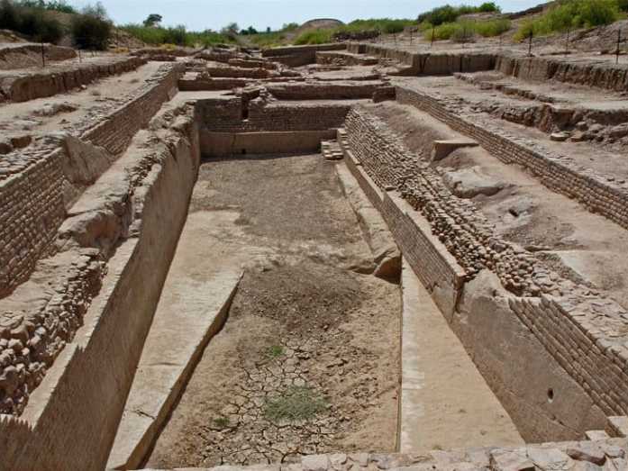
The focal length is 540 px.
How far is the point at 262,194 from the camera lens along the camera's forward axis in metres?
12.8

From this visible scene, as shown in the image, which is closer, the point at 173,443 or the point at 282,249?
the point at 173,443

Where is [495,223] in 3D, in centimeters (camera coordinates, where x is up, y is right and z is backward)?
(16, 246, -734)

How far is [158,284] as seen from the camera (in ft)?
27.0

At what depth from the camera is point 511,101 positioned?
475 inches

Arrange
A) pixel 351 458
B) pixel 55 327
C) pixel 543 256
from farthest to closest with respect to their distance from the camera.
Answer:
1. pixel 543 256
2. pixel 55 327
3. pixel 351 458

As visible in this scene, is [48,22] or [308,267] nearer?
[308,267]

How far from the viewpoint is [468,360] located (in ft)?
21.6

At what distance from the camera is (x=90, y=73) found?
15.0 meters

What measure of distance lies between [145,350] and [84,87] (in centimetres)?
980

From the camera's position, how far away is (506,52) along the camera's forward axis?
1726 centimetres

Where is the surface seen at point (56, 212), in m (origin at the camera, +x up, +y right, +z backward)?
(0.29, -3.16, -6.49)

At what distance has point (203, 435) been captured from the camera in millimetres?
5934

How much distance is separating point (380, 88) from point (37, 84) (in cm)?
926

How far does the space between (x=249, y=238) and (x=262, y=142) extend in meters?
6.23

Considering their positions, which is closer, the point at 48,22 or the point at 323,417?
the point at 323,417

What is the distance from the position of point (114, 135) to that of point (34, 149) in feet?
10.0

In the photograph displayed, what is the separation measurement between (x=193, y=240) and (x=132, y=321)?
3.85 m

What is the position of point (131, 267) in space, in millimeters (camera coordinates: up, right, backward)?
(-422, -2367, -6905)

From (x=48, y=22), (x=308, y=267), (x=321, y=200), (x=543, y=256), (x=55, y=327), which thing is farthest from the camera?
(x=48, y=22)

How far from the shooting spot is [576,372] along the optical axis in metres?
4.73

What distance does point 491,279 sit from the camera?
6.55m

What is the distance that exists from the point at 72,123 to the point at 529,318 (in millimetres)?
7755
